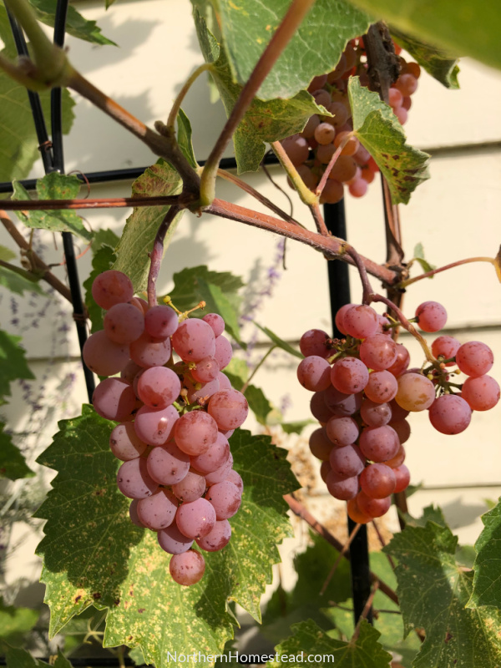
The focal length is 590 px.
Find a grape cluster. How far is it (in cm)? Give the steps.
Pixel: (168, 420)
Edge pixels: (120, 272), (200, 578)
Apparent span = sqrt((200 - 120)^2 + (578 - 272)^2) = 316 px
True span: about 11.8 cm
Depth = focal length * true span / apparent span = 590 * 11.8 / 316 = 22.0 cm
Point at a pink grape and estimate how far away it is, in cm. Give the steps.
Pixel: (104, 354)
Edge pixels: (85, 342), (123, 366)
Apparent span = sqrt((123 - 85)^2 + (366 - 342)^2) = 45 px
True span: about 1.6 cm
Depth = focal length * true span / apparent span = 590 * 1.6 / 45 = 21.0 cm
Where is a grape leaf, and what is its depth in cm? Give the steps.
Pixel: (136, 554)
Edge pixels: (46, 528), (276, 561)
Apparent span = sqrt((276 - 46)^2 + (561 - 528)^2) = 232 px
True span: about 11.1 cm
Depth = focal length * true span / apparent span = 590 * 11.1 / 232 = 28.2 cm
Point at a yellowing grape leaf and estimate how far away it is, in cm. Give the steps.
Pixel: (387, 142)
Edge pixels: (350, 77), (413, 190)
Apparent span = sqrt((413 - 350)^2 + (190 - 77)^2) = 129 px
True span: about 6.0 cm
Depth = focal length * true span / apparent span = 590 * 6.0 / 129 = 27.4 cm
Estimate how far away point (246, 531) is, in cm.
29.3
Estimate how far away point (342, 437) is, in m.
0.263
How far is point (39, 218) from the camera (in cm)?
21.5
